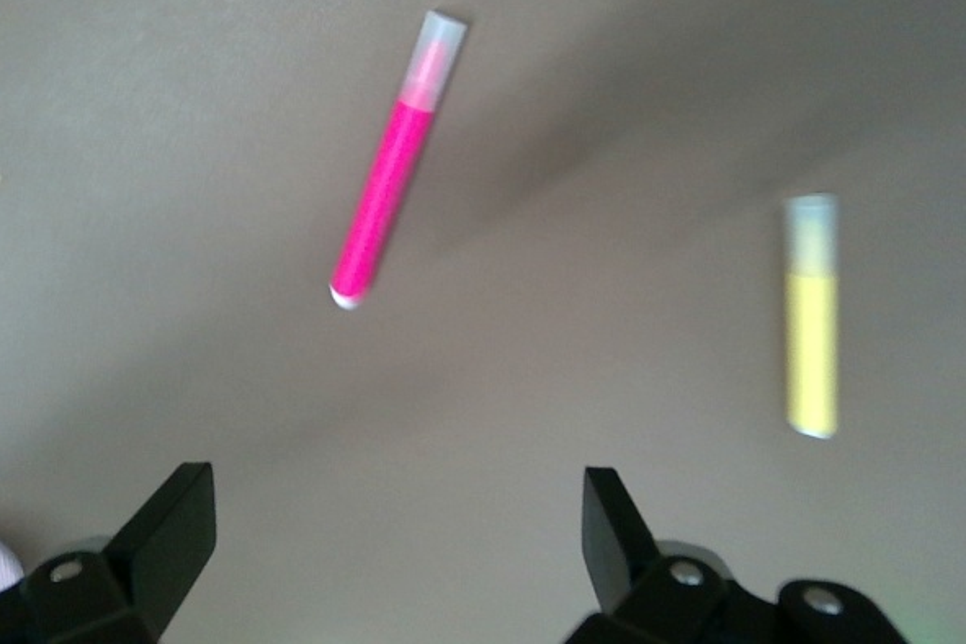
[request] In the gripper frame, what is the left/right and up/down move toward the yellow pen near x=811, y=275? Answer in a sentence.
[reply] In the gripper's own frame, pointing the fingers straight at the yellow pen near x=811, y=275 calls for a shift of 17.8 centimeters right and 3.6 centimeters up.
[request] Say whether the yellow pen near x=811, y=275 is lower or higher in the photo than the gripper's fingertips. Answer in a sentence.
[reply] In the photo, the yellow pen near x=811, y=275 appears higher than the gripper's fingertips.
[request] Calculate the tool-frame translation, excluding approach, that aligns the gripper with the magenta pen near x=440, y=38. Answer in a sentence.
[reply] In the tool frame, pointing the fingers straight at the magenta pen near x=440, y=38 calls for a shift of 0.9 centimeters right and 13.4 centimeters up.
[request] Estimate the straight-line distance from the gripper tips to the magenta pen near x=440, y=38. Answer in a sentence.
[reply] Measured at the fingertips, my distance to the magenta pen near x=440, y=38 is 16.8 centimeters.
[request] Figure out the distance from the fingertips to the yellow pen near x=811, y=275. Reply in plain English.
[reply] Straight-line range from the fingertips to the yellow pen near x=811, y=275: 22.1 centimeters.
